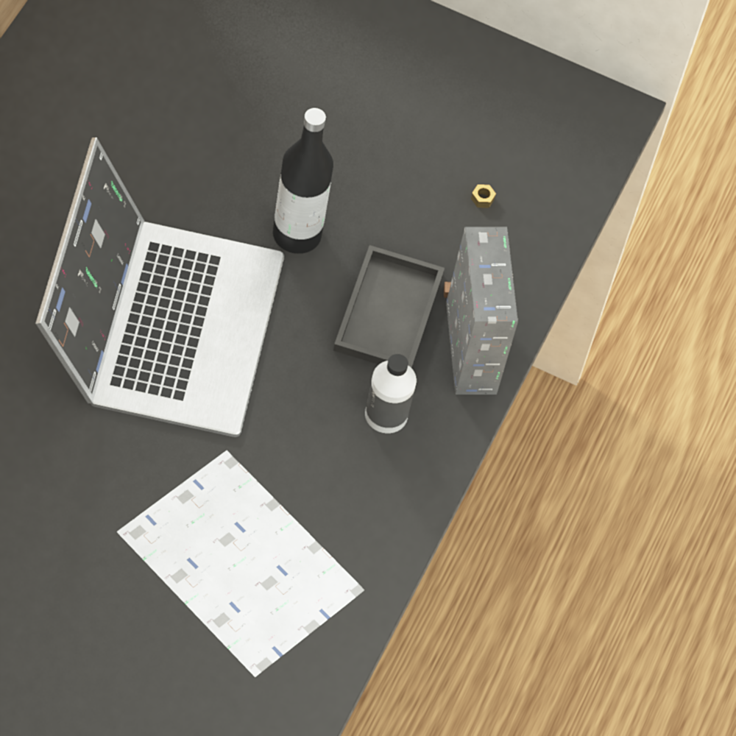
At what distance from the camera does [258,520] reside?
386.6 centimetres

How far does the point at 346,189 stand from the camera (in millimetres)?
4188

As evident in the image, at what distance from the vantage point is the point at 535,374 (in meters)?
5.101

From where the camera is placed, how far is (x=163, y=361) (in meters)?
3.973

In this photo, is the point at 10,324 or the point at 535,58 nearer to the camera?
the point at 10,324

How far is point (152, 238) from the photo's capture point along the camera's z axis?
13.404 ft

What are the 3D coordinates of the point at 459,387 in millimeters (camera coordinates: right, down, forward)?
(137, 29, 3996)

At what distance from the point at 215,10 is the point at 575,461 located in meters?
1.192

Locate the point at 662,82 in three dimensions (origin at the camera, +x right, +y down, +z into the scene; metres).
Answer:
(0.473, -0.460, 4.313)

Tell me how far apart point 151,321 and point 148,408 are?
0.151 m

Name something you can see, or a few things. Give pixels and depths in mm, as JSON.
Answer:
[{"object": "nut", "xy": [485, 191], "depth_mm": 4205}, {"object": "laptop", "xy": [155, 310], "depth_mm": 4019}]

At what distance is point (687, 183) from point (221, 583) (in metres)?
1.908

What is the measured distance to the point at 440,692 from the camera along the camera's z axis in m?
4.734

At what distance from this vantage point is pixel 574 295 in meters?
4.874

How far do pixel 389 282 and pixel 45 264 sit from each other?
0.525 meters

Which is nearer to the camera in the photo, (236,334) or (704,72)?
(236,334)

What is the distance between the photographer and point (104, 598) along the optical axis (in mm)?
3775

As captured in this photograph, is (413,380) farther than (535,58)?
No
